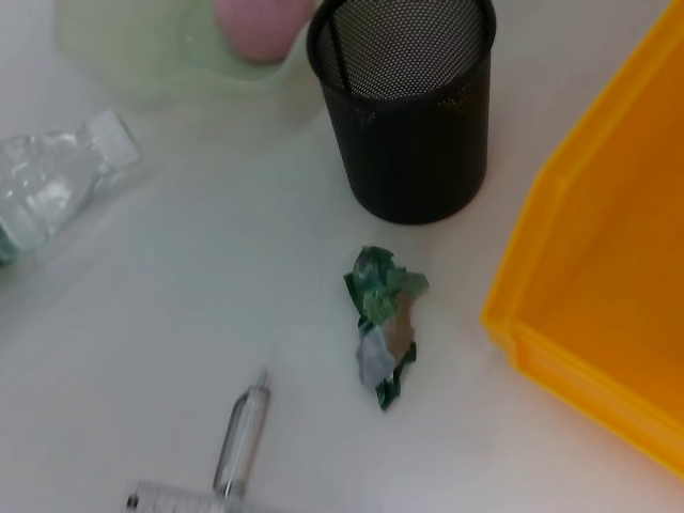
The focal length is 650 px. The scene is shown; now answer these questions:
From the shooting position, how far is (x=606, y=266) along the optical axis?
0.317 metres

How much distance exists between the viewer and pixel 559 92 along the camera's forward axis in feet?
1.236

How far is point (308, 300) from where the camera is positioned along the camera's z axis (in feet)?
1.126

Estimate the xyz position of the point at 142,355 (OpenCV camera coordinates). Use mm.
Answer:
(-110, 52, 345)

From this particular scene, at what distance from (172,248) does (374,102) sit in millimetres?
166

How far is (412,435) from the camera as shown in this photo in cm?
30.2

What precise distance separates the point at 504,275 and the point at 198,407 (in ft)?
0.560

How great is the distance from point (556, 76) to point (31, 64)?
36.1 cm

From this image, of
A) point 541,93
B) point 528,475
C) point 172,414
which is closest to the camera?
point 528,475

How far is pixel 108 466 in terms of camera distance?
0.320 metres

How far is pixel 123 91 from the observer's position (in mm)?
440

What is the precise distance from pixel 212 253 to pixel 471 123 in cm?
16.3

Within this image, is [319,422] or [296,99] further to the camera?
[296,99]

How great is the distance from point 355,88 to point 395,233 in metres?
0.080

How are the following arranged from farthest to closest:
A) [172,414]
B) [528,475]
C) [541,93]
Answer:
1. [541,93]
2. [172,414]
3. [528,475]

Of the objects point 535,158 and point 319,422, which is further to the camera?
point 535,158

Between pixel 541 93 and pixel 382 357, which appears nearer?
pixel 382 357

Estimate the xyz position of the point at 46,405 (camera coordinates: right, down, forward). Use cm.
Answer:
(-15.8, 7.7, 34.2)

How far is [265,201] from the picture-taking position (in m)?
0.378

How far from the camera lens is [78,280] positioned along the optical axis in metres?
0.375

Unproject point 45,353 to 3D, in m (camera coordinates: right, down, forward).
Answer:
(-0.166, 0.052, 0.357)

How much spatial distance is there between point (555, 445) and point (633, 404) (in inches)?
2.68

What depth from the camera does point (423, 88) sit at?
1.120 ft
